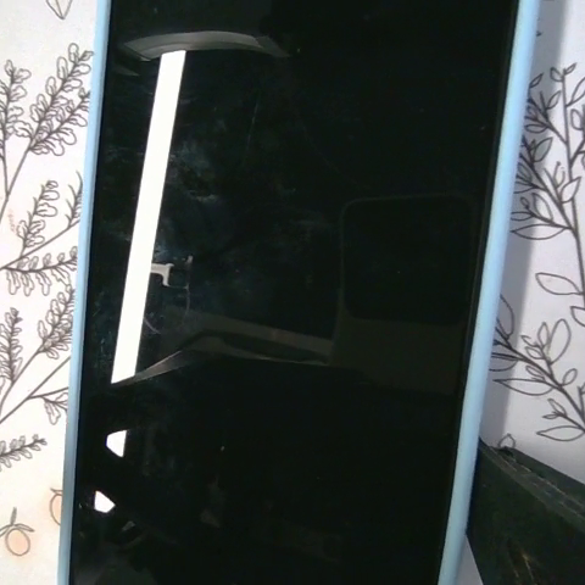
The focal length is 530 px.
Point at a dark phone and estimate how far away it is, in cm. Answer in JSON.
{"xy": [306, 328], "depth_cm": 9.9}
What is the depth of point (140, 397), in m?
0.110
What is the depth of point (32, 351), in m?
0.122
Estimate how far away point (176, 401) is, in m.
0.108
